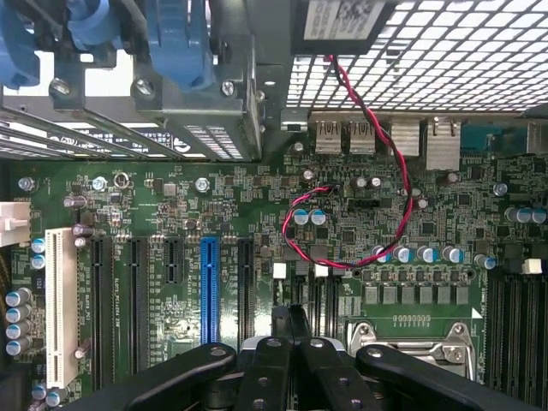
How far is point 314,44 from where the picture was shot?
0.061 meters

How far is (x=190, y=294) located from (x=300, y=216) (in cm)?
7.8

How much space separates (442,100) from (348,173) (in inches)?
2.50

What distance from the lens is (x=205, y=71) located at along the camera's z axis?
7.4 cm

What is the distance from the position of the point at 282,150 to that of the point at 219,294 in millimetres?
89

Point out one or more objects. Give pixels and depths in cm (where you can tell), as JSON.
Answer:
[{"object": "processor socket", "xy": [432, 350], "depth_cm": 19.1}, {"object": "board", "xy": [257, 214], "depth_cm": 19.2}, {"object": "red-and-black wire", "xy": [390, 145]}]

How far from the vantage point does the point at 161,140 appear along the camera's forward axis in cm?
13.8

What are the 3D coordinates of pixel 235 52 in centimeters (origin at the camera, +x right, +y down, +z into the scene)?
(-0.9, -3.8, 8.2)

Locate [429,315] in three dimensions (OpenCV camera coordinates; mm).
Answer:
(90, 62, 194)

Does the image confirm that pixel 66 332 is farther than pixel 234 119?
Yes

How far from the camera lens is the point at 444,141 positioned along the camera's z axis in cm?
16.3

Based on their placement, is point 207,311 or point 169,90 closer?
point 169,90

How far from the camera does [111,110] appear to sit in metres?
0.092

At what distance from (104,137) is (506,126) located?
195 mm

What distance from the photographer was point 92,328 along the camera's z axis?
187mm

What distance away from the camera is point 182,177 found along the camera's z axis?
191 millimetres

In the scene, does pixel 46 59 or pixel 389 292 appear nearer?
pixel 46 59

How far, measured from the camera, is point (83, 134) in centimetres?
12.3
